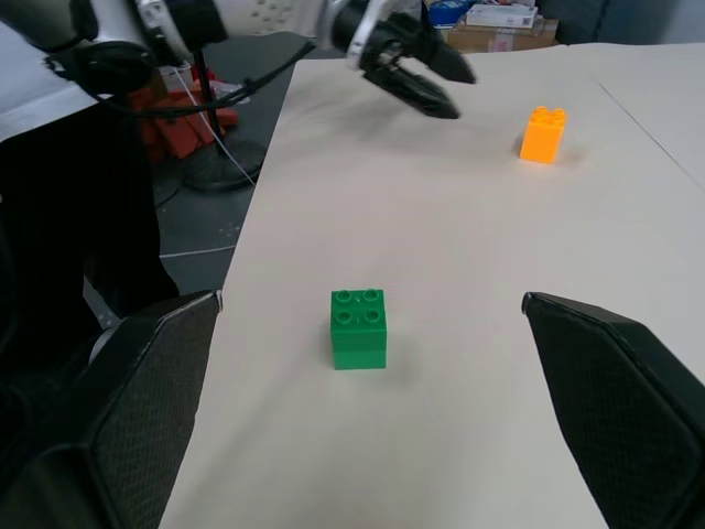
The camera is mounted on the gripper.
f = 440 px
Question: What's the distance to the orange-yellow cube at (543, 135) from the camera position? In mm, please. Tell me briefly.
Answer: From where the picture was taken, the orange-yellow cube at (543, 135) is about 393mm away.

Question: If I'm looking through this camera, how far away is the green cube at (359, 327)? In mm, please. Tell me briefly.
Answer: The green cube at (359, 327) sits 230mm from the camera.

Question: How far away does pixel (369, 121) sit from the point where this was shot? In mm, please. Tell me briefly.
Answer: Pixel (369, 121) appears at a camera distance of 484mm.

Question: Which of pixel (371, 128) or pixel (343, 301) is the shorter distance from the camera? Tell me briefly.
Answer: Of pixel (371, 128) and pixel (343, 301), nearest the camera position is pixel (343, 301).

Question: Can you tell how far pixel (412, 406) is from the camera? In mm, please. Tell me briefly.
Answer: Pixel (412, 406) is at a depth of 236mm.

Question: How far is pixel (622, 509) from where the picture was taken? In mm, please. Tell me briefly.
Answer: The distance between the lens and pixel (622, 509) is 66mm.

